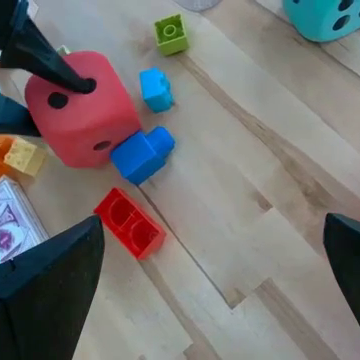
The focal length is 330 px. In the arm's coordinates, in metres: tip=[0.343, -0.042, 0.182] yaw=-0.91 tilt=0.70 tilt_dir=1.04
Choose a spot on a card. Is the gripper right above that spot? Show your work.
Card: at (1, 226)
Where the gripper would land: (268, 256)
Error right in the image ≈ -0.268 m
Error up in the image ≈ 0.031 m
Image right, in the arm's axes = (cos(yaw), sin(yaw)) = (cos(-0.91), sin(-0.91)) = (0.614, -0.790)
Image up, in the arm's axes = (-sin(yaw), cos(yaw)) = (0.790, 0.614)
Move = error right · image right + error up · image up = -0.268 · (0.614, -0.790) + 0.031 · (0.790, 0.614) = (-0.140, 0.231) m
Target = tip + move = (0.343, -0.042) + (-0.140, 0.231) = (0.203, 0.189) m
Distance to move = √((-0.140)² + 0.231²) = 0.270 m
Lined up (within 0.02 m)? 0.270 ≥ 0.02, so no
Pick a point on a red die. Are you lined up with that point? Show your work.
Red die: at (81, 108)
Where the gripper would land: (268, 256)
Error right in the image ≈ -0.141 m
Error up in the image ≈ 0.120 m
Image right, in the arm's axes = (cos(yaw), sin(yaw)) = (cos(-0.91), sin(-0.91)) = (0.614, -0.790)
Image up, in the arm's axes = (-sin(yaw), cos(yaw)) = (0.790, 0.614)
Move = error right · image right + error up · image up = -0.141 · (0.614, -0.790) + 0.120 · (0.790, 0.614) = (0.008, 0.185) m
Target = tip + move = (0.343, -0.042) + (0.008, 0.185) = (0.351, 0.143) m
Distance to move = √(0.008² + 0.185²) = 0.185 m
Lined up (within 0.02 m)? 0.185 ≥ 0.02, so no
